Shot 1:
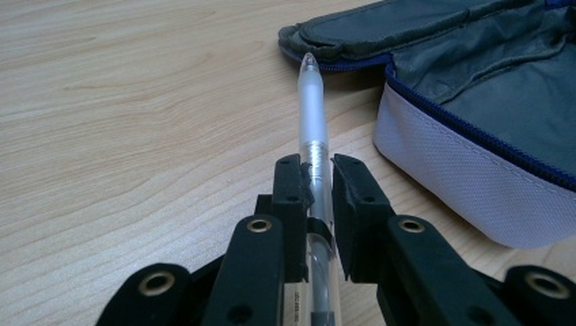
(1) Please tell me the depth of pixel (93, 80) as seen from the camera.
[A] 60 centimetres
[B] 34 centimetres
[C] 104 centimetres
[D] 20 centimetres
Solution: [D]
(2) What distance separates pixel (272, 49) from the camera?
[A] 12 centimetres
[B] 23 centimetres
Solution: [B]
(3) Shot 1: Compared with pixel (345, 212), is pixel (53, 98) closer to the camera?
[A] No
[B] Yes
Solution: [A]
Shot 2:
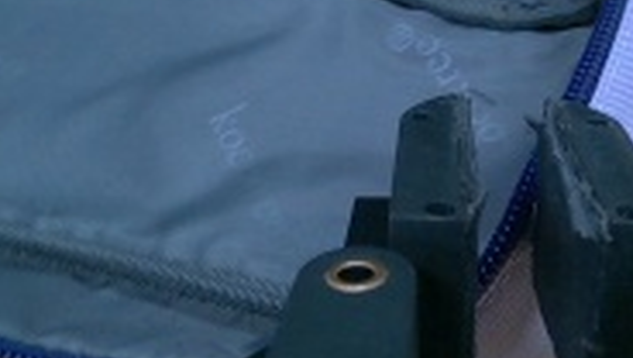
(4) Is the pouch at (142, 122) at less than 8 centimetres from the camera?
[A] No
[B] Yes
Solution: [A]
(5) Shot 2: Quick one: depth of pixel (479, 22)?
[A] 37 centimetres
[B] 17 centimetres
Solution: [B]
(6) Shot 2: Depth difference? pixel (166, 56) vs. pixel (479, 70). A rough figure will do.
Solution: 3 centimetres
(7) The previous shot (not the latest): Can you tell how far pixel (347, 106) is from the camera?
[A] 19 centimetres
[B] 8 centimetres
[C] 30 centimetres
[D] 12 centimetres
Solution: [A]
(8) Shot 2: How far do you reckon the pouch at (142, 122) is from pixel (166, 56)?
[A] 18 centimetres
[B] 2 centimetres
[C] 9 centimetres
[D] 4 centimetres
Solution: [B]
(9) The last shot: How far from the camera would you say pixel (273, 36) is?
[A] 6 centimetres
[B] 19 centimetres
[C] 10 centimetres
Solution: [B]
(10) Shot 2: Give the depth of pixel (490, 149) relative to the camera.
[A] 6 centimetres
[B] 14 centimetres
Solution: [B]
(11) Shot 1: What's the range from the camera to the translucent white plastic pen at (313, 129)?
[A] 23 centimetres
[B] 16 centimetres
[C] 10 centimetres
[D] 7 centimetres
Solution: [C]
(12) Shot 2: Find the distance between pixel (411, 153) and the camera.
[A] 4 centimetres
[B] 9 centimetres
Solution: [B]
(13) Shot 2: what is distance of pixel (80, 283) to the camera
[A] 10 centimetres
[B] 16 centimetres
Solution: [B]
